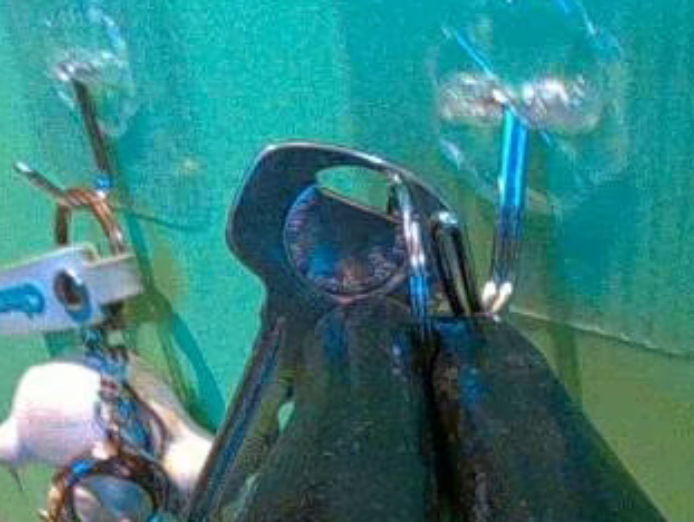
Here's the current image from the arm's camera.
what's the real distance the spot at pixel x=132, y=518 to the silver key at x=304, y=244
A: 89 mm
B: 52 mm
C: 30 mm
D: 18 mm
A
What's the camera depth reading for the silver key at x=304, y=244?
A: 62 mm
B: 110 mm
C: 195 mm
B
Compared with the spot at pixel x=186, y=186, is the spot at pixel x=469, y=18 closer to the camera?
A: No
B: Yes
B
